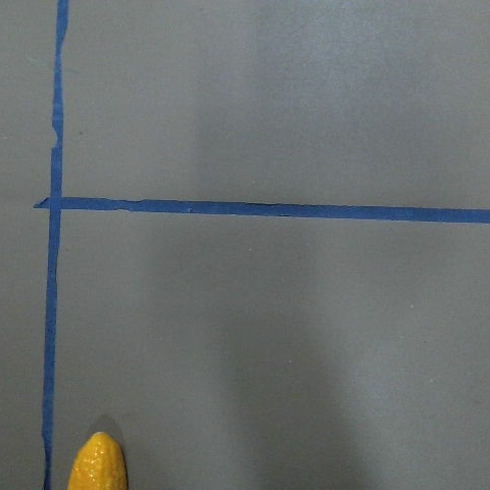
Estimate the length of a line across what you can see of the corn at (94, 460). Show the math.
Real size ~ 3.7 cm
Opposite edges: (75, 460), (124, 460)
Size in the image = 124 - 75 = 49 px
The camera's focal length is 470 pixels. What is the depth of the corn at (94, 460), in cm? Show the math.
Distance from the camera = focal length * real size / size in the image = 470 * 3.7 / 49 = 35.5 cm
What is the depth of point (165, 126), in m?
0.377
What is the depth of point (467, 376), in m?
0.354
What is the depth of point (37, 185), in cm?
39.1
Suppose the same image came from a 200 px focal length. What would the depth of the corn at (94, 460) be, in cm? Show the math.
Distance from the camera = focal length * real size / size in the image = 200 * 3.7 / 49 = 15.1 cm
